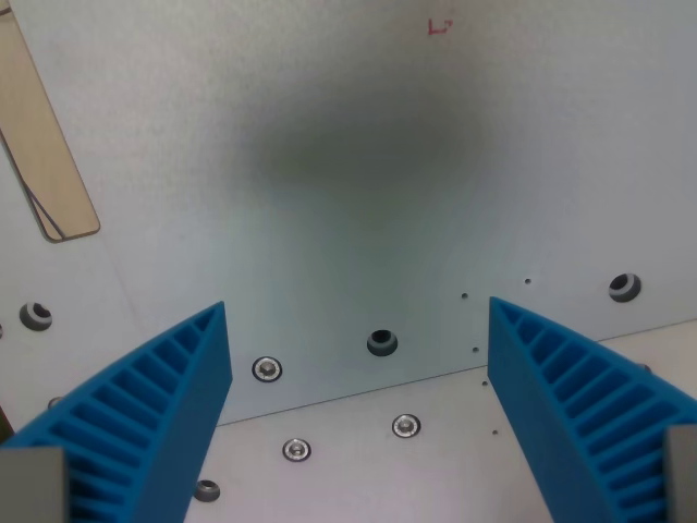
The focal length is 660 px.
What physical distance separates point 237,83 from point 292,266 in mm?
99

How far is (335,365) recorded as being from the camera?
38.9 cm

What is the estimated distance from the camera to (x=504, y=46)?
307 millimetres

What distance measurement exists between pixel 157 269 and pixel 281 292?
6.7 centimetres

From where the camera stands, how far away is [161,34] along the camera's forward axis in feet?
0.98

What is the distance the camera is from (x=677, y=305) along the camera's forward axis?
376mm

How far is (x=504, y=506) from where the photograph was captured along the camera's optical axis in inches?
17.34

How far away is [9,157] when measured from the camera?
322mm

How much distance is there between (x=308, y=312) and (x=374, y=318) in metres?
0.04

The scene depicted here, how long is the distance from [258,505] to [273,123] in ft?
0.81

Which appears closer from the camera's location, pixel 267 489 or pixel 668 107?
pixel 668 107

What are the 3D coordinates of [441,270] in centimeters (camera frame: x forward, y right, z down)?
(36.2, 5.0, -0.3)

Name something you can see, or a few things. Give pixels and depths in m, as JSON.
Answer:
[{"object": "screw", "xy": [267, 368], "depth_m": 0.386}, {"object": "pale grey metal plate", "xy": [359, 141], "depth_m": 0.325}, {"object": "tan wooden strip", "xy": [39, 131], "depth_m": 0.317}]

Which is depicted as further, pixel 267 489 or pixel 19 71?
pixel 267 489

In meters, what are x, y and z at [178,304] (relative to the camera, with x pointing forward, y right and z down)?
(0.361, -0.094, 0.015)

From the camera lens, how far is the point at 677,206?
1.143 feet

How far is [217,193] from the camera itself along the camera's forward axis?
0.33 m
